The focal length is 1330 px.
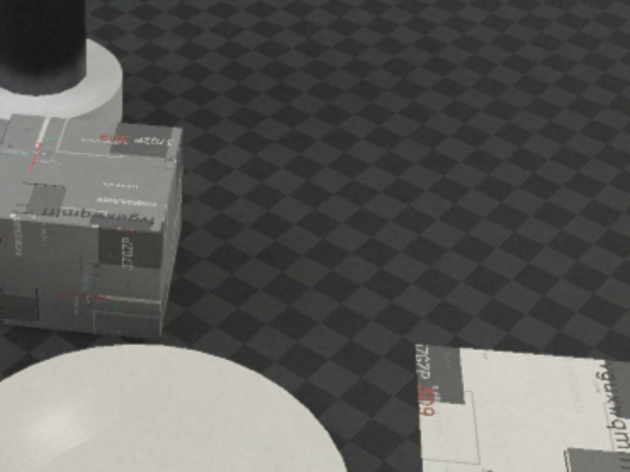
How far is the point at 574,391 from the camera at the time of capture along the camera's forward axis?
68.4 centimetres

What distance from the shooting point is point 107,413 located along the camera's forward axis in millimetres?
631

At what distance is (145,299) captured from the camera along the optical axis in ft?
2.189

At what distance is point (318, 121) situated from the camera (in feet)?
2.809

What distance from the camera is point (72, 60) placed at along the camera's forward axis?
788 mm

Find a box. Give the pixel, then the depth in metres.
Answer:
(80, 226), 0.640 metres

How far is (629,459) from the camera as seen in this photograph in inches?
25.67
